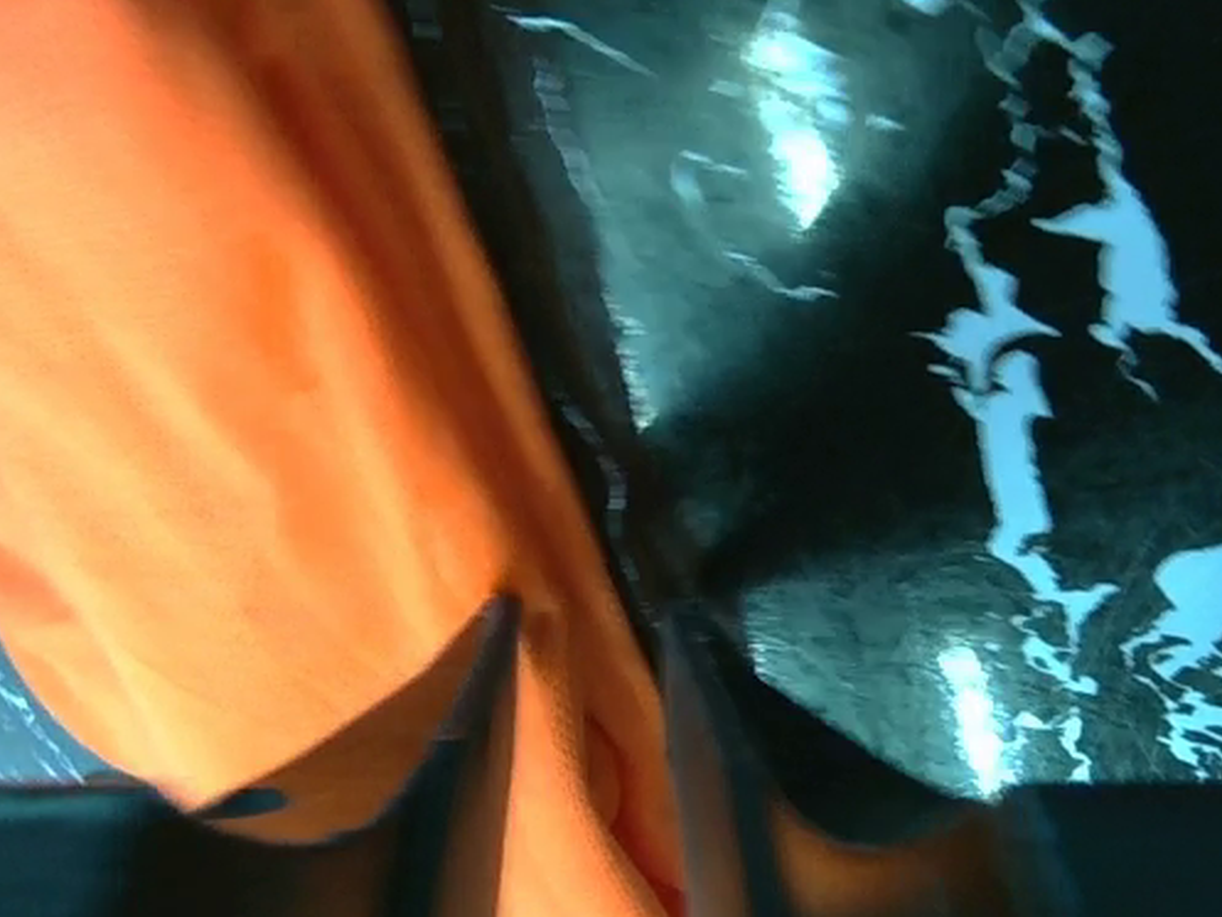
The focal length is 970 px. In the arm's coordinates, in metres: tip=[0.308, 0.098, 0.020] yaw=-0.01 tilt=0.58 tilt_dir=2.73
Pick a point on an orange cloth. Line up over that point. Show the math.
Orange cloth: pixel (143, 264)
Where the gripper would land: (588, 620)
Offset right in the picture ~ -0.057 m
Offset up in the picture ~ 0.053 m
Picture right, in the arm's axes = (cos(yaw), sin(yaw)) = (cos(-0.01), sin(-0.01)) = (1.000, -0.010)
Picture up, in the arm's axes = (-sin(yaw), cos(yaw)) = (0.010, 1.000)
Move = offset right * picture right + offset up * picture up = -0.057 * (1.000, -0.010) + 0.053 * (0.010, 1.000) = (-0.056, 0.054) m
Target = tip + move = (0.308, 0.098) + (-0.056, 0.054) = (0.252, 0.152) m
Length of the move = sqrt((-0.056)**2 + 0.054**2) = 0.078 m
Lined up already (within 0.02 m)? 0.078 >= 0.02, so no
